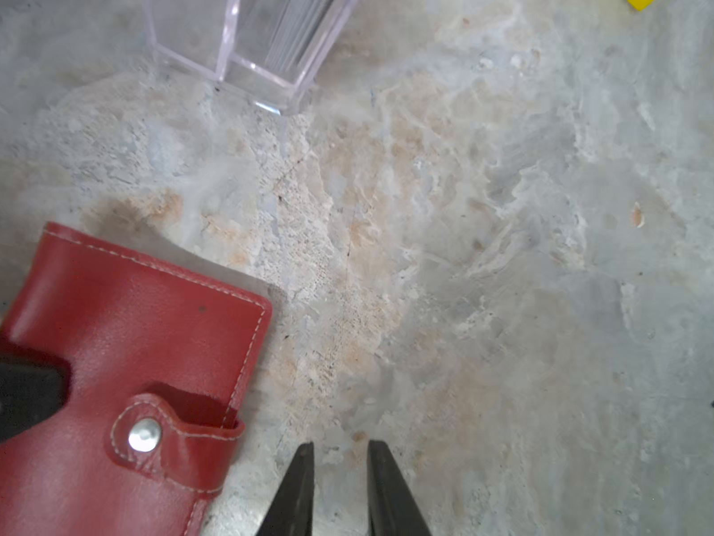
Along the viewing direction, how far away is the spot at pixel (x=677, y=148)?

17.4 cm

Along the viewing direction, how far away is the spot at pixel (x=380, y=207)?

13.8 cm

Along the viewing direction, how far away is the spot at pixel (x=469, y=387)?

13.3 cm

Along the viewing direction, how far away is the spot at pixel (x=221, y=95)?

13.1 cm

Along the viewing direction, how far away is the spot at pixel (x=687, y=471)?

14.7 cm

